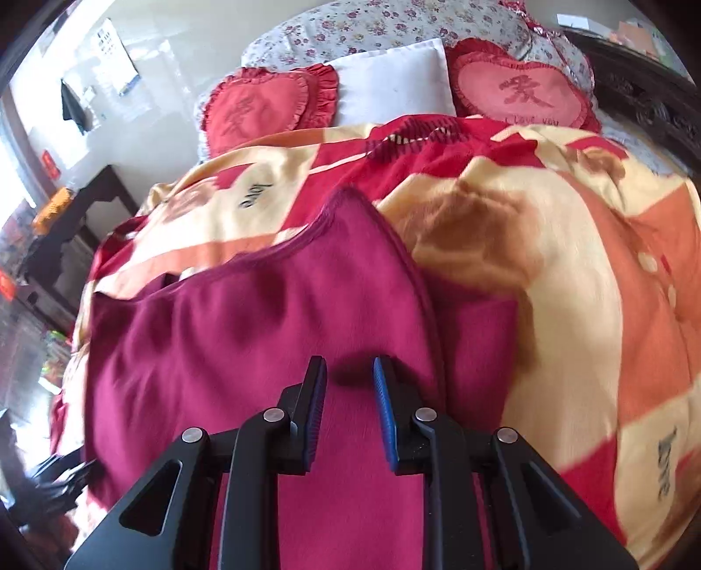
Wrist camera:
Question: i need the depth for the spot at column 361, row 70
Answer: 18.2 in.

Question: Estimate the distance between the camera and the spot at column 162, row 279.
Answer: 8.4 in.

Question: is the spot at column 506, row 268 more distant from the lens than the spot at column 504, row 157
Yes or no?
Answer: No.

Question: I'm wondering how far the spot at column 506, row 268 is from the spot at column 162, row 279.
Answer: 11.2 in.

Question: Which is nearer in depth, the spot at column 497, row 158 or the spot at column 469, row 229?
Answer: The spot at column 469, row 229.

Question: depth of the spot at column 568, row 297
Answer: 5.1 in.

